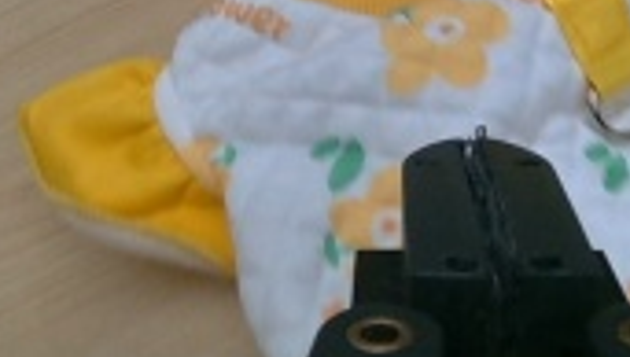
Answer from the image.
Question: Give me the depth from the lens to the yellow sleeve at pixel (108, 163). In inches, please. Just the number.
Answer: 8

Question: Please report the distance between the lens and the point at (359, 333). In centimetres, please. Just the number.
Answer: 7

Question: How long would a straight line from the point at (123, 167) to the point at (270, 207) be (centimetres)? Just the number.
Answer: 4

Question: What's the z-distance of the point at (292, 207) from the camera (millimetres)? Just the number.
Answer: 181

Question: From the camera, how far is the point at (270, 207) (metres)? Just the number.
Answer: 0.18

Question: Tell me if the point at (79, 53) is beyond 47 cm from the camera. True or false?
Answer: false

